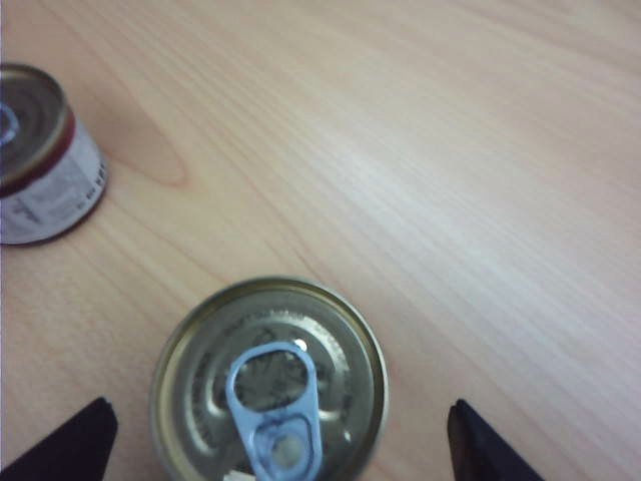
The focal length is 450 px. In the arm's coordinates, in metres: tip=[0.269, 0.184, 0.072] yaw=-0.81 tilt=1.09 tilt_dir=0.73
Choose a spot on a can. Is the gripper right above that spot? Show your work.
Can: at (52, 162)
Where the gripper would land: (285, 426)
Error right in the picture ~ -0.080 m
Error up in the picture ~ 0.078 m
Picture right, in the arm's axes = (cos(yaw), sin(yaw)) = (cos(-0.81), sin(-0.81)) = (0.689, -0.724)
Picture up, in the arm's axes = (-sin(yaw), cos(yaw)) = (0.724, 0.689)
Move = error right * picture right + error up * picture up = -0.080 * (0.689, -0.724) + 0.078 * (0.724, 0.689) = (0.001, 0.112) m
Goal = tip + move = (0.269, 0.184) + (0.001, 0.112) = (0.270, 0.296) m
Length of the move = sqrt(0.001**2 + 0.112**2) = 0.112 m
Lined up (within 0.02 m)? 0.112 >= 0.02, so no
